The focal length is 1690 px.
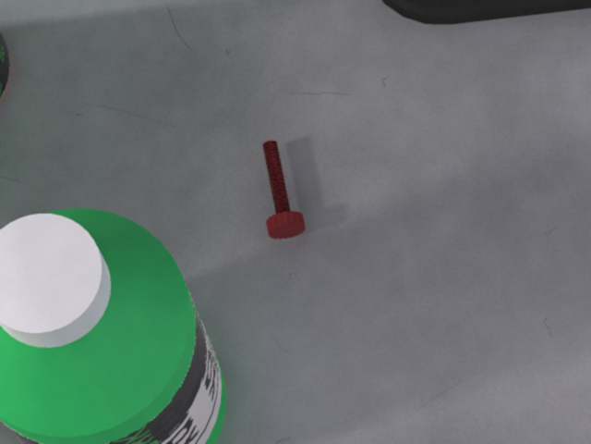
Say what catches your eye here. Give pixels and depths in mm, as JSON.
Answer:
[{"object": "bolt", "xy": [283, 215], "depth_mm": 534}]

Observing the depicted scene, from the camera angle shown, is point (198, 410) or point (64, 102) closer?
point (198, 410)

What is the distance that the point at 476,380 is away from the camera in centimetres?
52.4

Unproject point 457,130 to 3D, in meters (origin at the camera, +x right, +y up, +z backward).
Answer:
(0.053, 0.030, -0.552)

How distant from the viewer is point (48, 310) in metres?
0.40

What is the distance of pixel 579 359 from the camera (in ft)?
1.72

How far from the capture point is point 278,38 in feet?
1.86

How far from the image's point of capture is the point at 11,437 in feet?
1.73

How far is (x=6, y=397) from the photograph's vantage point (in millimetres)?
429

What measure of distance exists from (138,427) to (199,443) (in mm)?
61

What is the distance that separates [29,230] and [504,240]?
0.607 ft

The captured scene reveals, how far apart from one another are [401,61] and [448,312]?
8.8cm

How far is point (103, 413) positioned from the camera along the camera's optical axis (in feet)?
1.41

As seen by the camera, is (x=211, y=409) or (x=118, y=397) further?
(x=211, y=409)

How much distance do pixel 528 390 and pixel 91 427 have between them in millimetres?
154

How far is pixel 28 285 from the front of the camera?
0.40 m

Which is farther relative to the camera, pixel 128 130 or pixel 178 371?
pixel 128 130

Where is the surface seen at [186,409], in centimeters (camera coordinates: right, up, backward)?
(-3.0, -5.2, -46.6)
